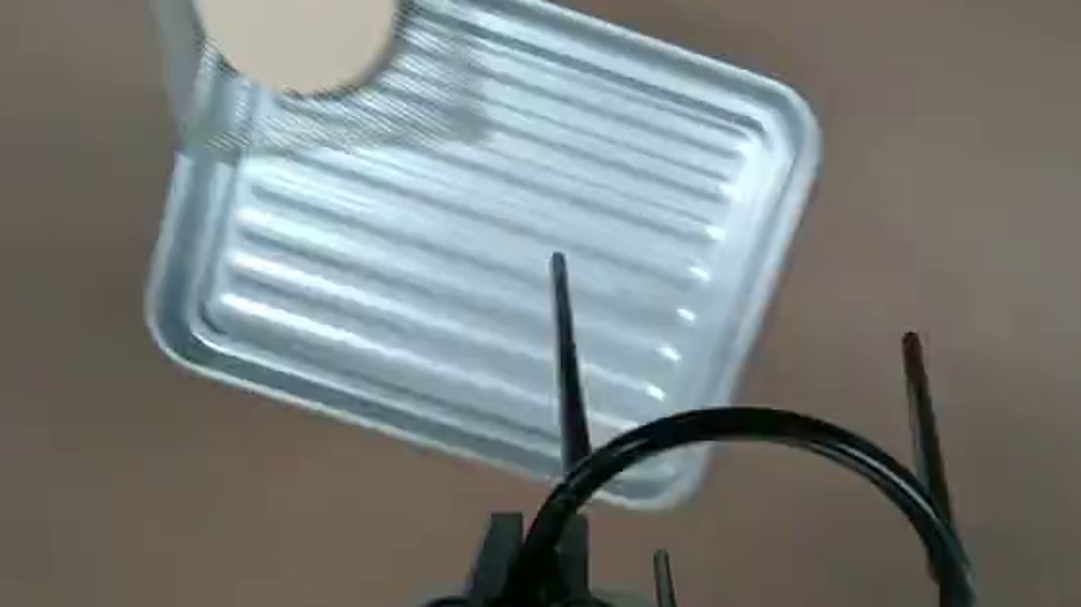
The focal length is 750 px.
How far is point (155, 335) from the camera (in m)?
0.33
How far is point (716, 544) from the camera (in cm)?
36.4
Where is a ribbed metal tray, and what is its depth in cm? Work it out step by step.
Location: (358, 242)
Edge pixels: (190, 130), (762, 311)
Size in pixels = sqrt((762 - 190)^2 + (311 - 130)^2) = 600 px
Real size: about 26.3 cm
Distance = focal length * real size / size in pixels = 750 * 26.3 / 600 = 32.9 cm
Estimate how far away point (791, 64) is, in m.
0.33
